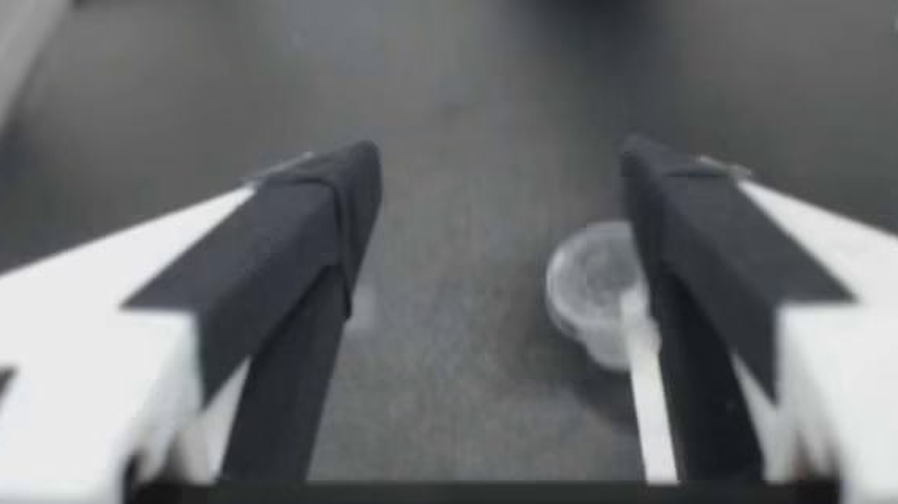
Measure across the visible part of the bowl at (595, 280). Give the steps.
Real size: about 4.1 cm
Edge pixels: (583, 346), (599, 223)
Size in pixels = sqrt((599 - 583)^2 + (346 - 223)^2) = 124 px
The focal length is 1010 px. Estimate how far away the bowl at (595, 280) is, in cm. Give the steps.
Distance from the camera = focal length * real size / size in pixels = 1010 * 4.1 / 124 = 33.4 cm
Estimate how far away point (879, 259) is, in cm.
7.8
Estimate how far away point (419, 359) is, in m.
0.359
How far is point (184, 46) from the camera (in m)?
0.570
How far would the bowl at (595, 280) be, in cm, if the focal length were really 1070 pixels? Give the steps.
Distance from the camera = focal length * real size / size in pixels = 1070 * 4.1 / 124 = 35.4 cm
